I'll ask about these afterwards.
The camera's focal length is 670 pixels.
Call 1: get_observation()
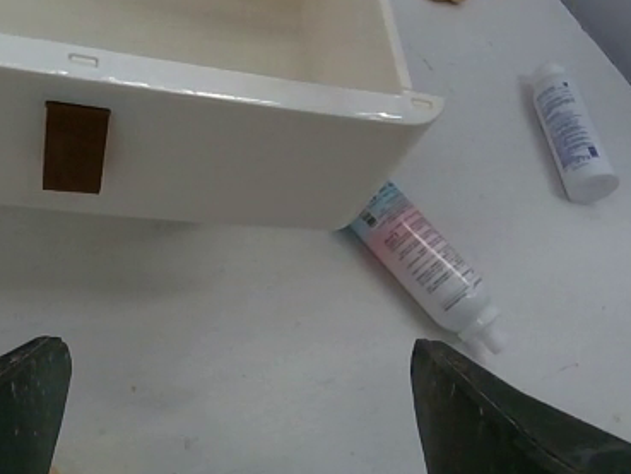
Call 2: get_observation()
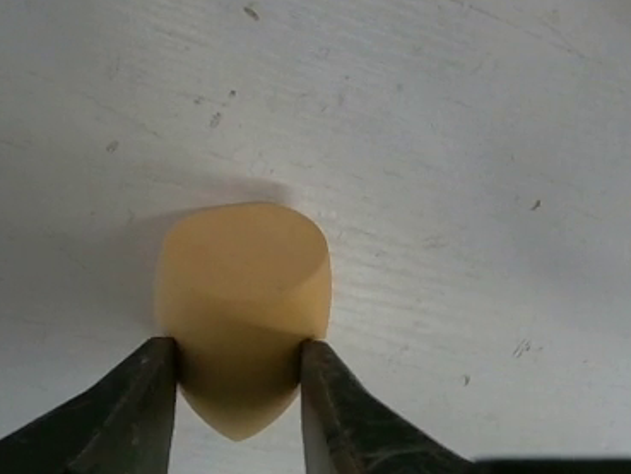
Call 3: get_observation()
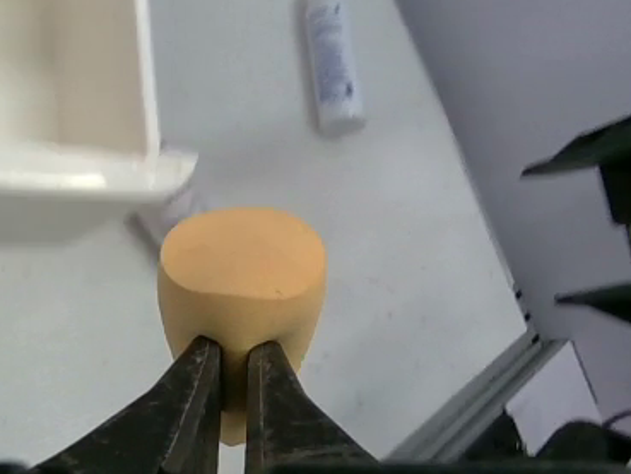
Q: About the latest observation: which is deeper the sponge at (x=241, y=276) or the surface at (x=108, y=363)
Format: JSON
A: {"answer": "surface at (x=108, y=363)"}
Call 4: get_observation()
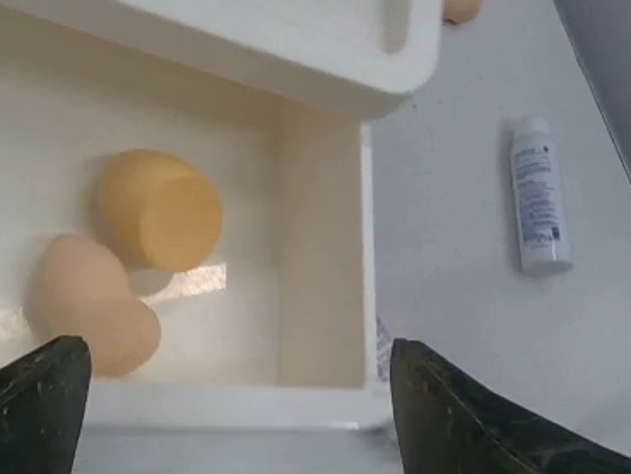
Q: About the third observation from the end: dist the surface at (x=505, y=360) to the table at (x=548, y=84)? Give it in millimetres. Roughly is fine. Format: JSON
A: {"answer_mm": 81}
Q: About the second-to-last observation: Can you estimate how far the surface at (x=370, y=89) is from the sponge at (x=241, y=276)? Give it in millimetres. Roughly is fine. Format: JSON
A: {"answer_mm": 611}
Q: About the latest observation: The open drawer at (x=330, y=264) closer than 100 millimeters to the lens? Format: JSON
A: {"answer": false}
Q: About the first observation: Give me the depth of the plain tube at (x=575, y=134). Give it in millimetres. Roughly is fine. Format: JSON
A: {"answer_mm": 636}
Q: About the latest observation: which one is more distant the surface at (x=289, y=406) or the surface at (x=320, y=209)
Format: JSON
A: {"answer": "surface at (x=320, y=209)"}
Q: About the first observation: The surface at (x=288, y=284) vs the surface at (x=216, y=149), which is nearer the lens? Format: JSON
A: {"answer": "surface at (x=216, y=149)"}
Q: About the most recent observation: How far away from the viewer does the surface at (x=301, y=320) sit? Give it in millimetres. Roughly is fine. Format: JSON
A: {"answer_mm": 279}
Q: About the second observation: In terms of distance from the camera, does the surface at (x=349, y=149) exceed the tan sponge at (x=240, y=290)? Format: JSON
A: {"answer": true}
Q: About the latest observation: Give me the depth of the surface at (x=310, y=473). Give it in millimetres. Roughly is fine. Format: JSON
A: {"answer_mm": 455}
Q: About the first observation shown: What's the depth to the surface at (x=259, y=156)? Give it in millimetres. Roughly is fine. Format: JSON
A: {"answer_mm": 250}
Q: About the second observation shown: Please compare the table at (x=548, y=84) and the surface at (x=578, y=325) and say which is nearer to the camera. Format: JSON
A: {"answer": "table at (x=548, y=84)"}
